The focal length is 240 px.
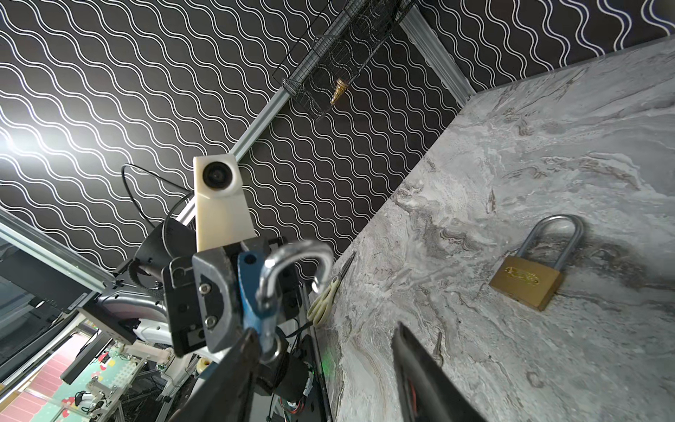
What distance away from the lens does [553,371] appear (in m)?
0.22

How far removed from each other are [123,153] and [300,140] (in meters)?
0.43

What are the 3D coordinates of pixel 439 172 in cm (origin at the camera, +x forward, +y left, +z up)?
(55.6, -26.9, 7.3)

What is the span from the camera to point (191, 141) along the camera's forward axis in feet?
1.97

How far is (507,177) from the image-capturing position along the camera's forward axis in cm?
39.2

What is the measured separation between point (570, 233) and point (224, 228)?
37.9cm

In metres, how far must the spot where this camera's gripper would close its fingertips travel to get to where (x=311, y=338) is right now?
0.49

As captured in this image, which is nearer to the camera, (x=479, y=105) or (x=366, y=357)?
(x=366, y=357)

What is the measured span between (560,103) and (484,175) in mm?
156

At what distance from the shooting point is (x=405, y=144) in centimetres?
72.1

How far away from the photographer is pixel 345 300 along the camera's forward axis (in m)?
0.53

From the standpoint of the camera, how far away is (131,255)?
619 millimetres

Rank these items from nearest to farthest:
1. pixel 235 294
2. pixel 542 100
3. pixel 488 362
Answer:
pixel 235 294 < pixel 488 362 < pixel 542 100

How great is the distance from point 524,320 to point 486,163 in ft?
0.95

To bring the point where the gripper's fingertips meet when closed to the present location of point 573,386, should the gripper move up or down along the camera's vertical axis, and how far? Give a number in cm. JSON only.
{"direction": "down", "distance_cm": 9.5}

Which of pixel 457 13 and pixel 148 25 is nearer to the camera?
pixel 148 25

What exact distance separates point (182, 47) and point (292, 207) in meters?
0.45

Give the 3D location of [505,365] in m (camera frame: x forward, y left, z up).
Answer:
(0.246, -0.189, -0.157)

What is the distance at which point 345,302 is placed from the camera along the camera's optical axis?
1.714ft

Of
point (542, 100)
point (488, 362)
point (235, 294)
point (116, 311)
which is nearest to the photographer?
point (235, 294)

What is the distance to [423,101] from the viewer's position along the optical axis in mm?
709

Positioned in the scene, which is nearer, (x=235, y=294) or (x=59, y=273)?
(x=235, y=294)

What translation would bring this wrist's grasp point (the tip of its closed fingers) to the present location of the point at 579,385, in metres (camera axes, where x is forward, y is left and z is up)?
(0.107, -0.218, -0.093)

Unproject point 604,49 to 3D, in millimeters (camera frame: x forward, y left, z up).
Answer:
(417, -492, 257)

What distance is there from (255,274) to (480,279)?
12.92 inches

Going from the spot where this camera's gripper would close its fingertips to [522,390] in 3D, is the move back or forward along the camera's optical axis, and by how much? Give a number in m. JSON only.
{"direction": "forward", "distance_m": 0.131}

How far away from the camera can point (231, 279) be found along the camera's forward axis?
0.397ft
